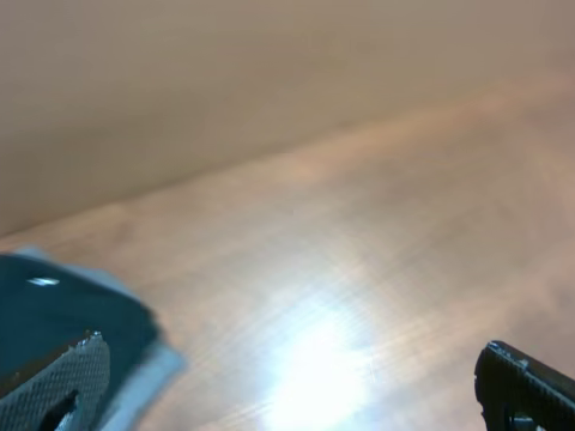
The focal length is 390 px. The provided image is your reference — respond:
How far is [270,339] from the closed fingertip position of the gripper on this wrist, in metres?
0.47

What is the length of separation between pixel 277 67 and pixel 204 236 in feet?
0.92

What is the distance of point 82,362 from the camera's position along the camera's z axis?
85 mm

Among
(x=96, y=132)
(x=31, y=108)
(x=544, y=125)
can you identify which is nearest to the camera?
(x=31, y=108)

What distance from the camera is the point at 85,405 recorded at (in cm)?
8.7

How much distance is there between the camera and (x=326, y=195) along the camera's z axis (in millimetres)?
684

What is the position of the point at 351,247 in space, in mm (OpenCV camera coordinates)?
(105, 52, 634)

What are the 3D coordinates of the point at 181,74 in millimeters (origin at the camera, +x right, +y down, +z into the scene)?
(-127, -169, 469)

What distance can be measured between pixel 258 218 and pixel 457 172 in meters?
0.39

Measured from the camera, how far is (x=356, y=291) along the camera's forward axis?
0.59m

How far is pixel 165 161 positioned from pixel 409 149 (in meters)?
0.46

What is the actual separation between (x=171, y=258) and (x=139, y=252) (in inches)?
2.00

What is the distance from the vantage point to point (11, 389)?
65 millimetres

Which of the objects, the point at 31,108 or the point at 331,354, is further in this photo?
the point at 331,354

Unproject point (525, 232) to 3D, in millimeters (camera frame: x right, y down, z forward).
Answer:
(419, 31, 673)

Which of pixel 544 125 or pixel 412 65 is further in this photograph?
pixel 544 125

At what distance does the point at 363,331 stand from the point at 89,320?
35.8 cm

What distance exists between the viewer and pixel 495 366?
3.36 inches

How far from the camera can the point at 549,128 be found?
0.82 m

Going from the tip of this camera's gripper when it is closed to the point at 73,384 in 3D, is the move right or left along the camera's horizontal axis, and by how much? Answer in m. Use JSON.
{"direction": "left", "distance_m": 0.046}

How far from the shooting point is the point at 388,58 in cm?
57.0

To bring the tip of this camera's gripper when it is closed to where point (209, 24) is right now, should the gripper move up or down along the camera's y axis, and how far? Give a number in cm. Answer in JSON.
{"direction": "up", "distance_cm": 24.4}

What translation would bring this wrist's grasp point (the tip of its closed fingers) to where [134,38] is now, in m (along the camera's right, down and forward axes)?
(-0.162, -0.220, 0.316)

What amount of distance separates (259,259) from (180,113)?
245mm

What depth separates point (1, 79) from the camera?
399 millimetres

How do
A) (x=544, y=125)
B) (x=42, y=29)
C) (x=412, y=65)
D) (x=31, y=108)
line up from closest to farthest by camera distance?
1. (x=42, y=29)
2. (x=31, y=108)
3. (x=412, y=65)
4. (x=544, y=125)

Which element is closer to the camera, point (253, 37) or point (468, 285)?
point (253, 37)
